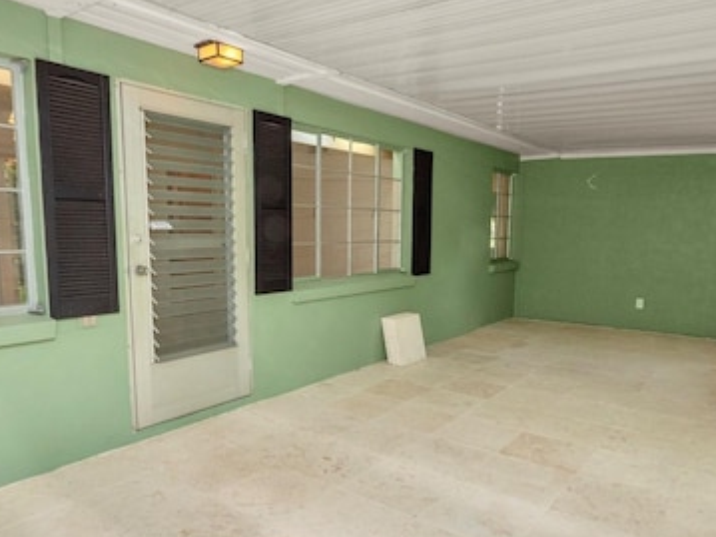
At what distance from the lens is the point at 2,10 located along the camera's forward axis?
275 cm

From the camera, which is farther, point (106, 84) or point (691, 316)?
point (691, 316)

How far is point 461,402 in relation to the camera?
4195mm

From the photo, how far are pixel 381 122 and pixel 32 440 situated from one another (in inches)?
148

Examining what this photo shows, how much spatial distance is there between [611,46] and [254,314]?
290 cm

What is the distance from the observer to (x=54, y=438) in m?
2.98

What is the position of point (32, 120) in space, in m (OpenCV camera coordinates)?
(-1.63, -0.73, 2.87)

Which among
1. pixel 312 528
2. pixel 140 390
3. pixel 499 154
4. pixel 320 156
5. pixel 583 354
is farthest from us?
pixel 499 154

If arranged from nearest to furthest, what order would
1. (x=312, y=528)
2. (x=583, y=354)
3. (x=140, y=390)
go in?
(x=312, y=528), (x=140, y=390), (x=583, y=354)

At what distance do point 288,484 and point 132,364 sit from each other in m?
1.24

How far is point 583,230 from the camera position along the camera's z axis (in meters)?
7.48

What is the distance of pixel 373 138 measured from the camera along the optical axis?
5.15 m

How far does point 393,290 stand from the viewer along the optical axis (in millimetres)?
5452

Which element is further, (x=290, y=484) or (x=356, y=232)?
(x=356, y=232)

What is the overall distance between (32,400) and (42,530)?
754 millimetres

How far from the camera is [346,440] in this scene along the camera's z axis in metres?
3.43

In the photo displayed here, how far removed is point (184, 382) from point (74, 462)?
0.79 metres

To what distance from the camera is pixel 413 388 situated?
454cm

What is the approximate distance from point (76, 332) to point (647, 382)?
14.9 feet

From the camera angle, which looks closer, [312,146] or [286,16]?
[286,16]

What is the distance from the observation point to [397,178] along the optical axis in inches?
222

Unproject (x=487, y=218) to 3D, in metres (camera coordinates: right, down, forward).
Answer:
(1.65, -0.61, 7.02)

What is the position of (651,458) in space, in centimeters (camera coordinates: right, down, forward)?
(176, 114, 320)
